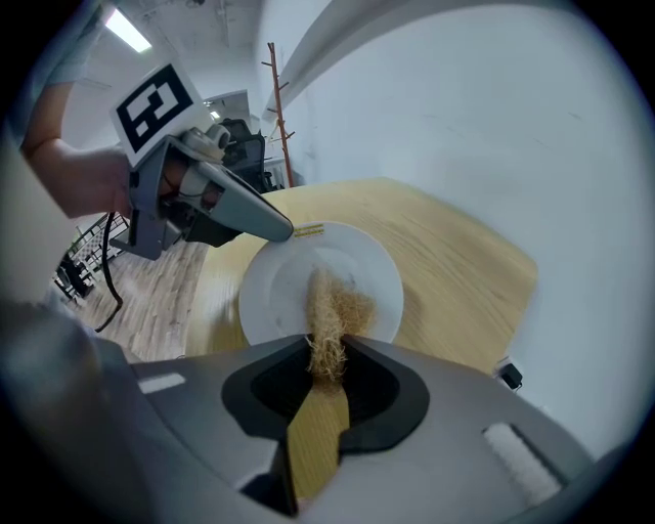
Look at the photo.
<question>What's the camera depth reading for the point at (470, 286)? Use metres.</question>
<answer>0.163 meters</answer>
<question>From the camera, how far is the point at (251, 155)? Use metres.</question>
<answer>0.994 meters</answer>
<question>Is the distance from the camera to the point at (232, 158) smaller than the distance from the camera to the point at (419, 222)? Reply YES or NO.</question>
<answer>NO</answer>
